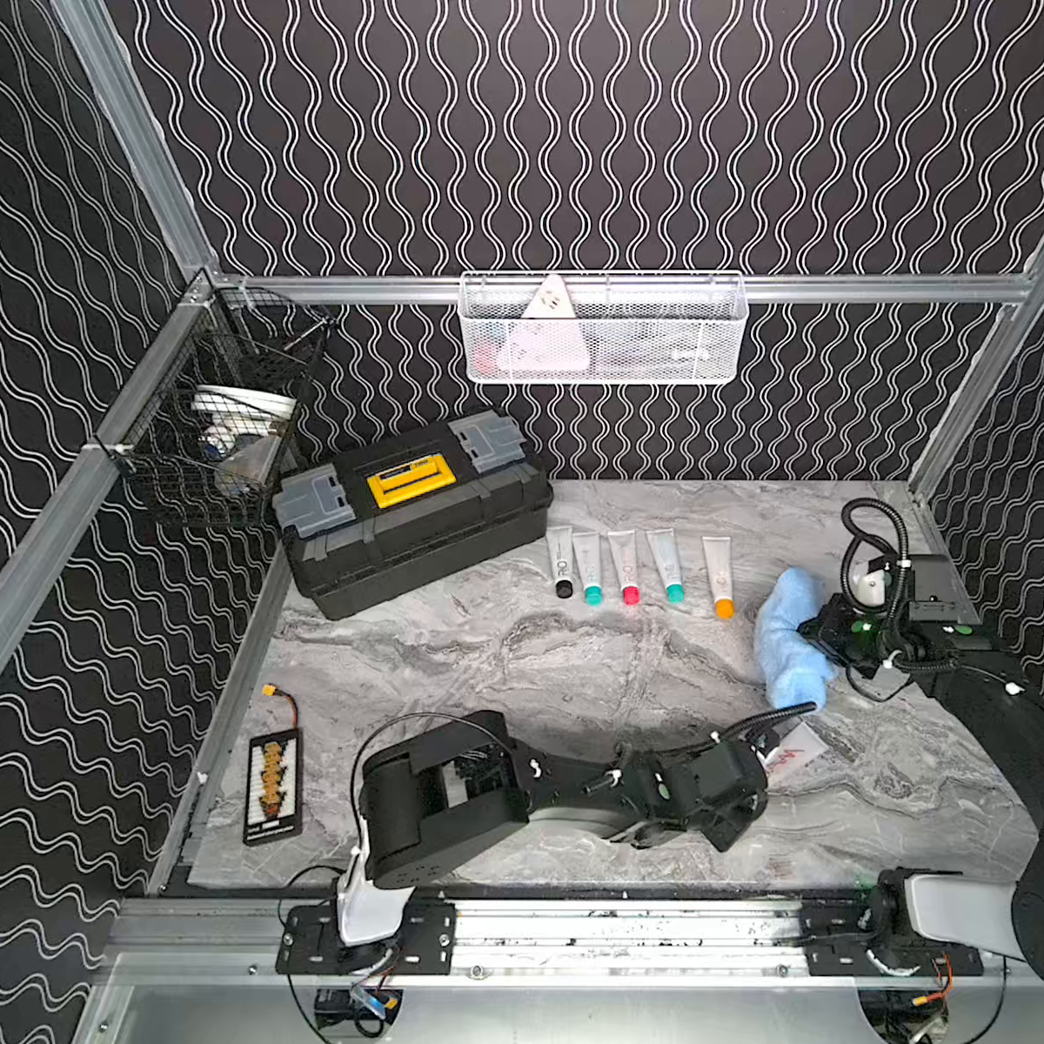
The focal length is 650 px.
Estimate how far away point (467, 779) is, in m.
0.53
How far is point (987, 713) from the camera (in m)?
0.54
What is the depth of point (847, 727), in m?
0.93
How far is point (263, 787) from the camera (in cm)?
85.9
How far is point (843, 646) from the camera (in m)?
0.77
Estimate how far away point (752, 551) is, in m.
1.13
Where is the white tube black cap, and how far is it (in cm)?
(561, 537), 113.4 cm
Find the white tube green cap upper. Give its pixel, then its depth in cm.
(587, 546), 112.0 cm
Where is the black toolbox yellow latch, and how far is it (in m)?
(427, 507), 0.971 m
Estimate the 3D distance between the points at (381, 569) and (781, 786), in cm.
64.8
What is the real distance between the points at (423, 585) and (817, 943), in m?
0.74
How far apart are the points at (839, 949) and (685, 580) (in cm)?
54.6
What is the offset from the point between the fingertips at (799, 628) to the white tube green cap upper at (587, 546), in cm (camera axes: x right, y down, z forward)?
-28.5, -11.3, 23.9
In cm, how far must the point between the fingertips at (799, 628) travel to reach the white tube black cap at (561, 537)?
43.6
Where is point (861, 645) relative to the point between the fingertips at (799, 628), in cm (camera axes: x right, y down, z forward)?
2.4, 0.4, -13.8
